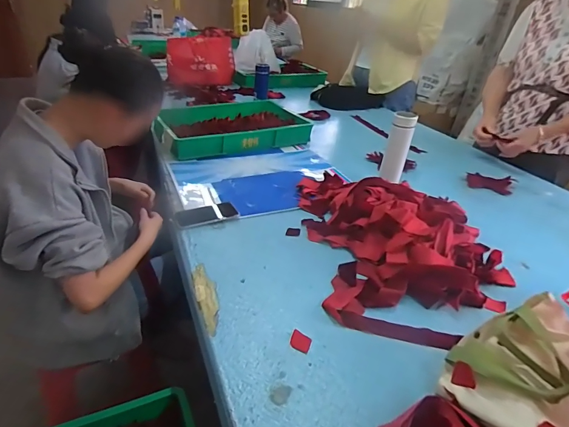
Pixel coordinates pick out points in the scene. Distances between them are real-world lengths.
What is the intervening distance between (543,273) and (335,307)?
1.630ft

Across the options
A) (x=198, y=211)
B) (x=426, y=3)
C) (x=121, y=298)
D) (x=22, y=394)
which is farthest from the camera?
(x=426, y=3)

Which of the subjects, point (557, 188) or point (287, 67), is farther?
point (287, 67)

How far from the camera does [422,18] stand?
1.755m

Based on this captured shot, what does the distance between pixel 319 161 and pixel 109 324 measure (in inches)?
34.06

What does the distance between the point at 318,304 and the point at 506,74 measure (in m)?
1.273

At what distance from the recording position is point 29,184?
0.582 metres

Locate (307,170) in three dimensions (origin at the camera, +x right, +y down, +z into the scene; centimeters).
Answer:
(6.8, -14.0, 120.3)

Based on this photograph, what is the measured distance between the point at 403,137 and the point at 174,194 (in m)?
0.683

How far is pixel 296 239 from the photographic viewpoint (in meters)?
0.904

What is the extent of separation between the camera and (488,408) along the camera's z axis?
515 millimetres

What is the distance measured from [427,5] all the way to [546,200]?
1052 millimetres

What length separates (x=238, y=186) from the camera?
109.4 cm

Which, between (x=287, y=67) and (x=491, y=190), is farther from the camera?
(x=287, y=67)

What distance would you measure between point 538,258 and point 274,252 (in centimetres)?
62.5

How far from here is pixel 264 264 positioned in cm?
79.8

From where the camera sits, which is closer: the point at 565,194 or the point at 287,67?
the point at 565,194

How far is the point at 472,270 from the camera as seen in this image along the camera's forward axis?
80.0 cm

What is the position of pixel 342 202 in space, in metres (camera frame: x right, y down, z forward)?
(0.147, -0.029, 0.990)

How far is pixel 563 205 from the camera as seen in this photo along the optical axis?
117.1 cm

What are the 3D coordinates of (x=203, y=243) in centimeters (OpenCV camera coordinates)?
(-19.4, 7.1, 84.1)

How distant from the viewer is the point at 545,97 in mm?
1343

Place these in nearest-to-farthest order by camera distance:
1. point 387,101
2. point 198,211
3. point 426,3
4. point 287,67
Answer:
point 198,211, point 426,3, point 387,101, point 287,67
